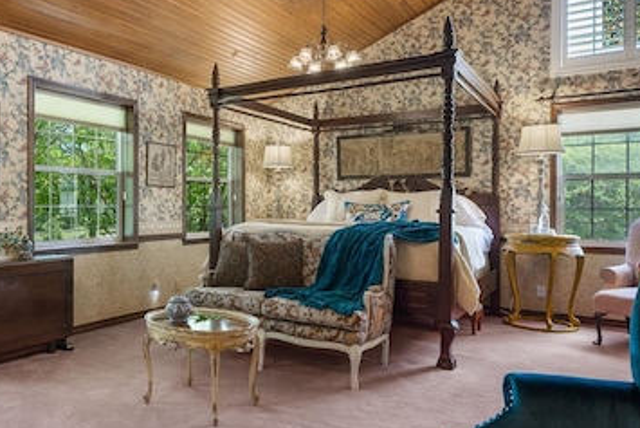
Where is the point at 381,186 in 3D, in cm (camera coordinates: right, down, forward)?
(65, -31, 632)

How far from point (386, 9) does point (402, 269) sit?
304 cm

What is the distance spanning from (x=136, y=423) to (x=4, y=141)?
2.47m

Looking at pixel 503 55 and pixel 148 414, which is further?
pixel 503 55

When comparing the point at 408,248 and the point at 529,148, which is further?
the point at 529,148

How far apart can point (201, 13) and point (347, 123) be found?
2.45m

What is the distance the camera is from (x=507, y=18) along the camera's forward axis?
5.95 m

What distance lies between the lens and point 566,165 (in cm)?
583

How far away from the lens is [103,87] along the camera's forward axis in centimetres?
453

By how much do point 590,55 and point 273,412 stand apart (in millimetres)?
4731

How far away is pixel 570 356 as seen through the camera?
14.3 ft

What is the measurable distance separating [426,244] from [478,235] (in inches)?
46.1

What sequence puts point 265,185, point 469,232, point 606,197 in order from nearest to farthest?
point 469,232
point 606,197
point 265,185

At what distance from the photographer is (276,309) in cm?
346

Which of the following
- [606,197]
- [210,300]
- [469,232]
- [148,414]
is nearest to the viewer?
[148,414]

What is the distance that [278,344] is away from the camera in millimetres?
4210

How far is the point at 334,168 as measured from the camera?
6680 mm

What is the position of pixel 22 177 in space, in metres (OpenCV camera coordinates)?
(-2.37, -0.29, 3.81)

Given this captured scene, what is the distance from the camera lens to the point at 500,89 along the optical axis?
235 inches

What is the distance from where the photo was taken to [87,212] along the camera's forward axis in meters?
4.53

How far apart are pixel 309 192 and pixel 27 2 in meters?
4.14

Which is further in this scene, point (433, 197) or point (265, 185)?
point (265, 185)

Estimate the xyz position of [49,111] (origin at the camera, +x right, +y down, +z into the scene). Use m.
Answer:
(-2.31, -0.88, 4.13)
